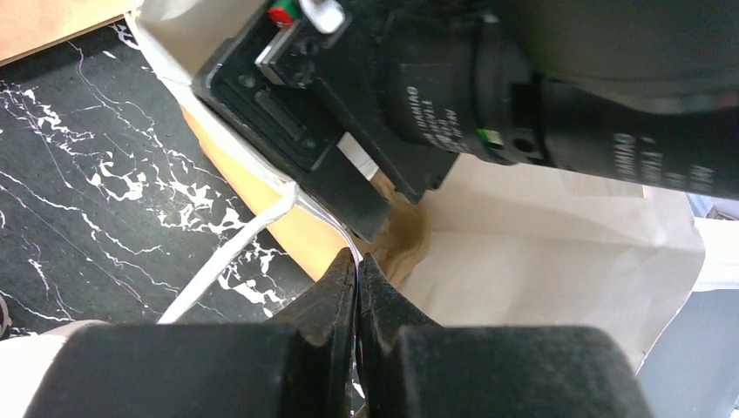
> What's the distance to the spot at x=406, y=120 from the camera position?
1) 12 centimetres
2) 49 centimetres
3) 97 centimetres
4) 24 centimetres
1) 12 centimetres
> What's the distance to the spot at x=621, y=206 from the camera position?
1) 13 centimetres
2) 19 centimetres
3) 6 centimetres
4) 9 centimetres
2) 19 centimetres
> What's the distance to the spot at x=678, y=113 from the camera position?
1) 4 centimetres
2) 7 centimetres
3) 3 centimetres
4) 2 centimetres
2) 7 centimetres
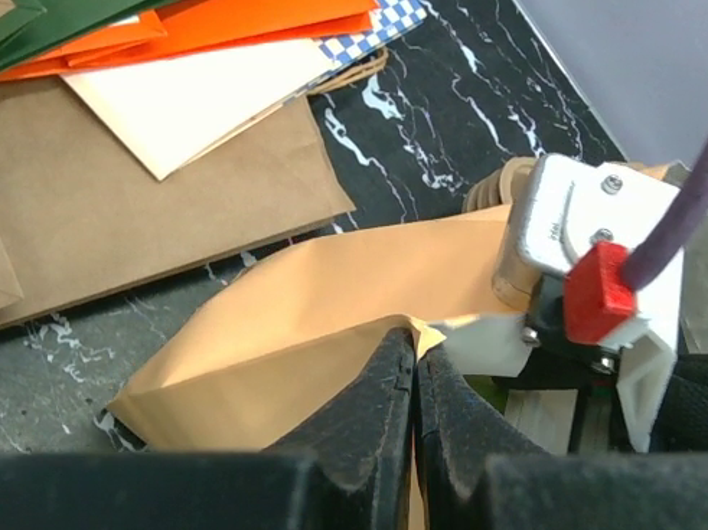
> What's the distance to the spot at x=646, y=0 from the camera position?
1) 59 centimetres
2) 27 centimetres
1) 59 centimetres
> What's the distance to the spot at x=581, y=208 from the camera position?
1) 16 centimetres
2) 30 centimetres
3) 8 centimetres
1) 16 centimetres
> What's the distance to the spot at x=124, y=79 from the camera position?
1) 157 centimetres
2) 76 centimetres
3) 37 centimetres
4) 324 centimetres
3) 37 centimetres
